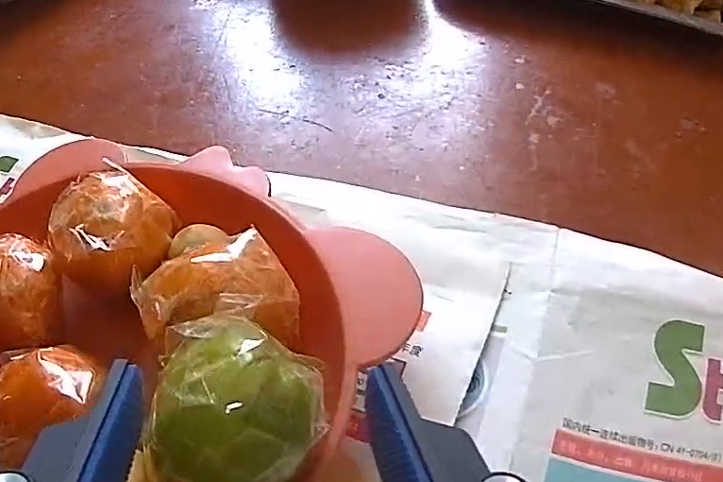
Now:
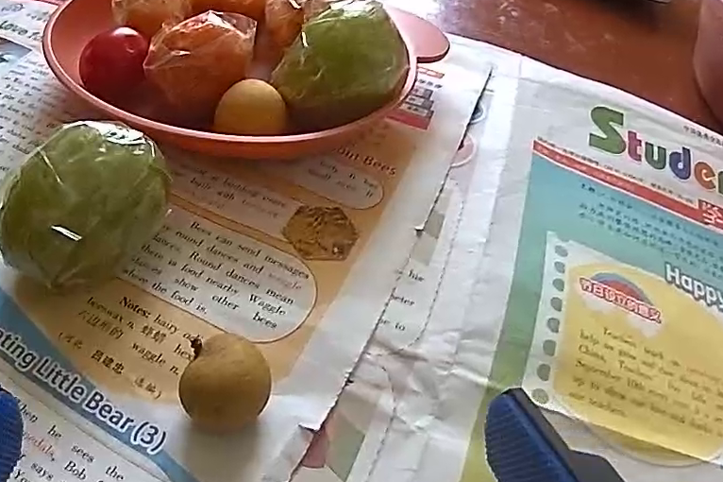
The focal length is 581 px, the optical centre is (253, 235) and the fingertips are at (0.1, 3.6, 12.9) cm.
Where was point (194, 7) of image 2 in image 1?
[58, 288]
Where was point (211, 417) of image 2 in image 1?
out of view
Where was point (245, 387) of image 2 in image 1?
out of view
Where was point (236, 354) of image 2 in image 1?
out of view
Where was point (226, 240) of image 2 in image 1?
out of view
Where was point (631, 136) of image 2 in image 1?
[712, 370]
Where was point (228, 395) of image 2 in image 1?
out of view
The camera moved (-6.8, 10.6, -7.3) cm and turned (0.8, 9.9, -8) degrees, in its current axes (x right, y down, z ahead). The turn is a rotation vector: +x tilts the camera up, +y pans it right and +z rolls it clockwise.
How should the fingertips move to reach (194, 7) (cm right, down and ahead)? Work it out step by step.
Same point in image 1: (58, 288)
Lens distortion: small
Corrected for the turn = (58, 288) rotated by (-0.8, -9.9, 8) degrees = (-69, 263)
Shift in x = -69 - 194 = -263 px
Pixels from centre = -69 - 253 = -322 px
Depth = (focal length * move right - pixels from centre * move ahead) / shift = (581 * (-6.8) - (-322) * (-7.3)) / (-263) = (-3950.8 - 2350.6) / (-263) = -6301.4 / (-263) = 24.0 cm
Right of the camera: about -2.6 cm
Down from the camera: about -10.0 cm
From the fingertips = (right, down, depth) - fingertips = (-2.6, -10.0, 24.0) - (0.1, 3.6, 12.9) = (-2.7, -13.6, 11.1) cm
Would the fingertips close on that exact spot? no
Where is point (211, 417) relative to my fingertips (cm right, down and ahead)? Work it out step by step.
Same point in image 1: out of view, so can't triangulate
Depth by eye: about 13.4 cm
Right of the camera = (x - centre x) * depth / focal length = (211 - 253) * 13.4 / 581 = -1.0 cm
Down from the camera = (y - centre y) * depth / focal length = (417 - 235) * 13.4 / 581 = 4.2 cm
From the fingertips = (right, down, depth) - fingertips = (-1.0, 4.2, 13.4) - (0.1, 3.6, 12.9) = (-1.1, 0.6, 0.5) cm
Would the fingertips close on that exact spot? yes
